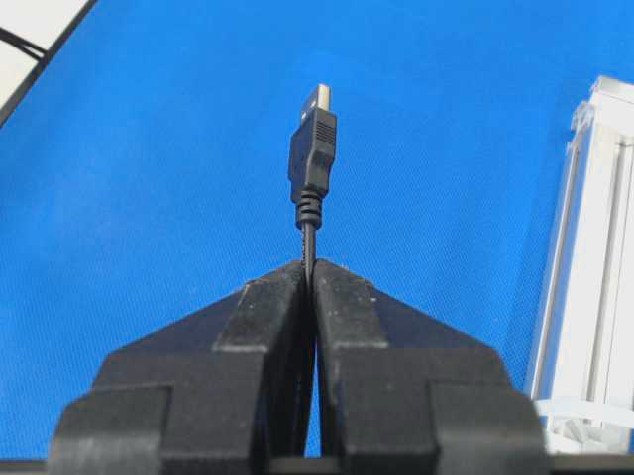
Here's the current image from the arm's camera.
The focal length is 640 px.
**Question:** Work out how far the point at <469, 93> is from the camera's viewpoint. Answer in cm.
**Answer:** 32.2

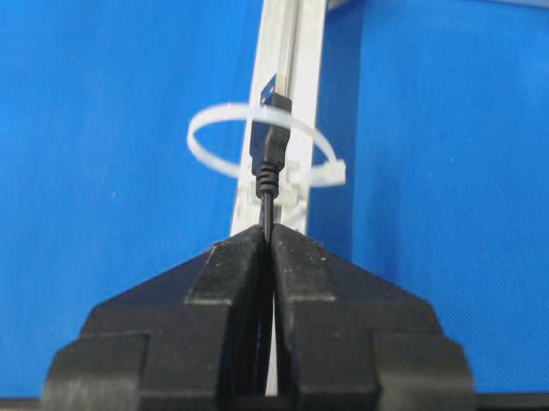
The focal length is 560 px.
**Question:** Work out how far the plug at <268, 141> is from the camera's viewpoint. Answer in cm.
**Answer:** 15.2

